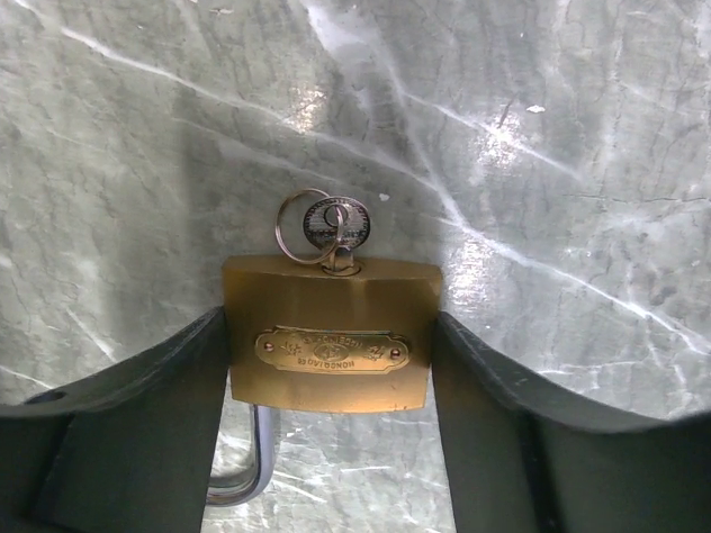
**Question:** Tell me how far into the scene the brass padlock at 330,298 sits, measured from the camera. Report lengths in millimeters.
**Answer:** 130 millimeters

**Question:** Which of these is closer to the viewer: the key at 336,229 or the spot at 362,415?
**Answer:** the key at 336,229

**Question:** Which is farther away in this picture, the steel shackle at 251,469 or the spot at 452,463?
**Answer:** the steel shackle at 251,469

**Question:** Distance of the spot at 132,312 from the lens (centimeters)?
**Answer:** 15.2 centimeters

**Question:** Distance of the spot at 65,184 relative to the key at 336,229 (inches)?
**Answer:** 3.4 inches

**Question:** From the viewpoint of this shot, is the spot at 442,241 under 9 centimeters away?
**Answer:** no

